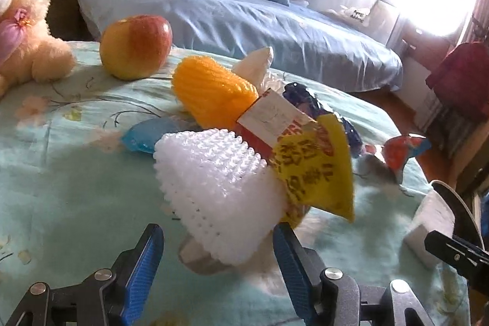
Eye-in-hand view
Edge to edge, how wide is the white sponge block @ [222, 191]?
72mm
Depth estimate for the white sponge block @ [222, 191], please.
111mm
